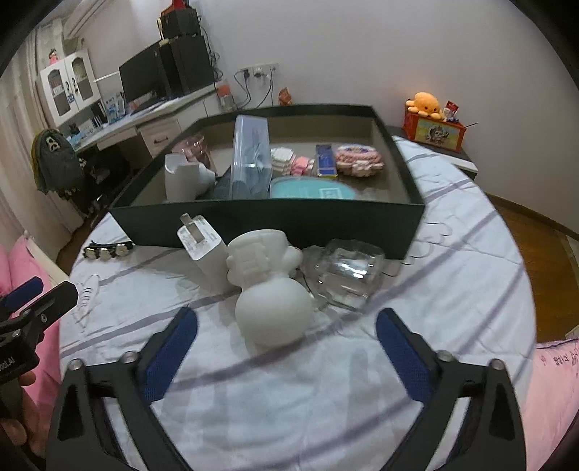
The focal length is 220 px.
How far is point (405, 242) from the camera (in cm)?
14.6
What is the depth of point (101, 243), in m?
0.222
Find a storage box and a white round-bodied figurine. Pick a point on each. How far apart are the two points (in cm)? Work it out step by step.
Storage box: at (431, 131), depth ≈ 85.2 cm
White round-bodied figurine: at (274, 308), depth ≈ 11.7 cm
Difference across the image ≈ 98.5 cm
Depth difference = 85.2 − 11.7 = 73.5 cm
Straight-line distance = √(difference across the image² + depth difference²) = √(98.5² + 73.5²) = 122.9 cm
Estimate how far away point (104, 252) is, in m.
0.199
